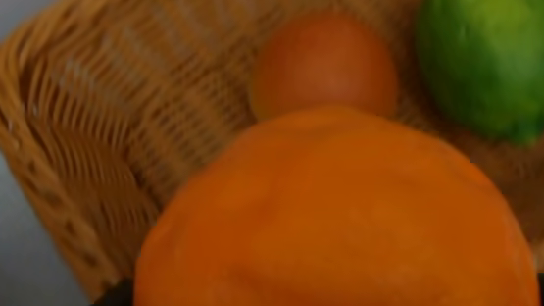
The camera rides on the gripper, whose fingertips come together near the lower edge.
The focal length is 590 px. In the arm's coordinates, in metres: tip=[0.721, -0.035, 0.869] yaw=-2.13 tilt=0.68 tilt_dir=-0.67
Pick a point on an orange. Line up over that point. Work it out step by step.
Orange: pixel (333, 246)
Going straight down, the gripper lands at: (333, 296)
Error right in the picture ≈ -0.005 m
Error up in the picture ≈ 0.005 m
Picture right, in the arm's axes = (cos(yaw), sin(yaw)) = (cos(-2.13), sin(-2.13)) = (-0.531, -0.848)
Picture up, in the arm's axes = (-sin(yaw), cos(yaw)) = (0.848, -0.531)
Move = error right · picture right + error up · picture up = -0.005 · (-0.531, -0.848) + 0.005 · (0.848, -0.531) = (0.007, 0.002) m
Goal = tip + move = (0.721, -0.035) + (0.007, 0.002) = (0.728, -0.033) m
Length of the move = √(0.007² + 0.002²) = 0.007 m
Lined up to begin with (within 0.02 m)? 0.007 < 0.02, so yes
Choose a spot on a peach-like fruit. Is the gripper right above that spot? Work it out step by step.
Peach-like fruit: pixel (323, 66)
Going straight down, the gripper lands at: (333, 296)
Error right in the picture ≈ 0.008 m
Error up in the picture ≈ 0.091 m
Picture right, in the arm's axes = (cos(yaw), sin(yaw)) = (cos(-2.13), sin(-2.13)) = (-0.531, -0.848)
Picture up, in the arm's axes = (-sin(yaw), cos(yaw)) = (0.848, -0.531)
Move = error right · picture right + error up · picture up = 0.008 · (-0.531, -0.848) + 0.091 · (0.848, -0.531) = (0.073, -0.055) m
Goal = tip + move = (0.721, -0.035) + (0.073, -0.055) = (0.794, -0.090) m
Length of the move = √(0.073² + (-0.055)²) = 0.091 m
Lined up (within 0.02 m)? 0.091 ≥ 0.02, so no
